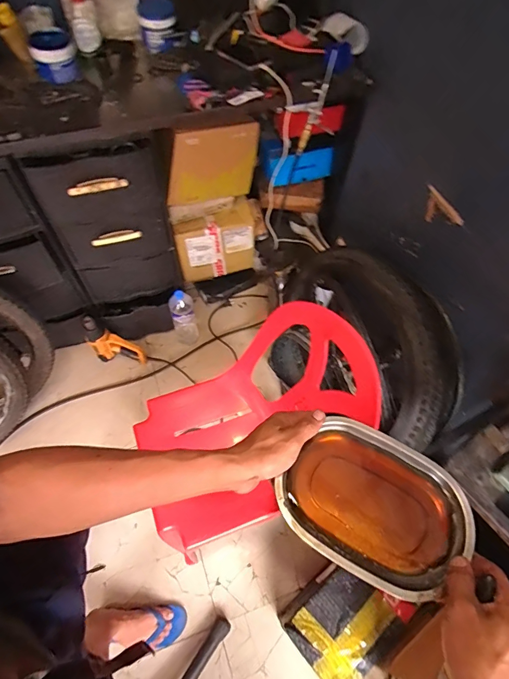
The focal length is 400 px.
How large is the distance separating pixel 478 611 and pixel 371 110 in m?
1.190

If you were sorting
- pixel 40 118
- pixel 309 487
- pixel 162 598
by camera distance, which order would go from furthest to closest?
pixel 162 598 → pixel 40 118 → pixel 309 487

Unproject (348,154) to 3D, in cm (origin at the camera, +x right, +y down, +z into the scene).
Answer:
(30.4, -59.6, 129.8)

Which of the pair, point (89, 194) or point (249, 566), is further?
point (249, 566)

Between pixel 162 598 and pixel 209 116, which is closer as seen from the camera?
pixel 209 116

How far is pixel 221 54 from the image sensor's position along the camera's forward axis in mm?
1005

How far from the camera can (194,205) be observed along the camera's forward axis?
1.313 metres

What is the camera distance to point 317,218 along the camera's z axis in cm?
150.7

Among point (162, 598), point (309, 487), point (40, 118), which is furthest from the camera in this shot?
point (162, 598)

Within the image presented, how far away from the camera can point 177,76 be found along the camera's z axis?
1.100m

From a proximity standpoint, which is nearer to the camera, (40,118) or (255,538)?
(40,118)

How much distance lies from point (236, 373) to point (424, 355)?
1.588 feet

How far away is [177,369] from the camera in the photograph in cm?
159.7

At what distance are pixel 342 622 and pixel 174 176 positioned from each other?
1293mm

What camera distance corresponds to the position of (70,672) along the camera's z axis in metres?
0.415

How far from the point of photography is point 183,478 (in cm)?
42.4

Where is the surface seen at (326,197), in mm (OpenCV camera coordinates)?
(257, -509, 1443)

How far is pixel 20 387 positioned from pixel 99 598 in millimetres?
679

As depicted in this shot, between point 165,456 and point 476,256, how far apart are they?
3.201ft

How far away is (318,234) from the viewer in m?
1.520

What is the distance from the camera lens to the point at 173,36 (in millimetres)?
1088

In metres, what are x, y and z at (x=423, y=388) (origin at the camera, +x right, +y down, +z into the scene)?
(0.406, 0.117, 0.967)

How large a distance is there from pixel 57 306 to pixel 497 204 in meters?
1.348
